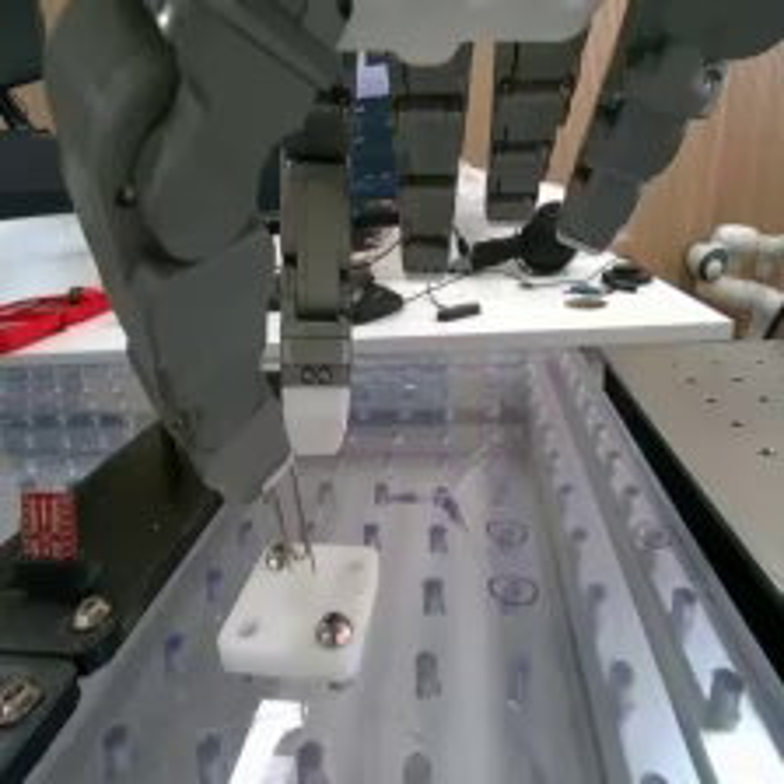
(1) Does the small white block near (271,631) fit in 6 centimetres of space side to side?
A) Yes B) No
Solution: A
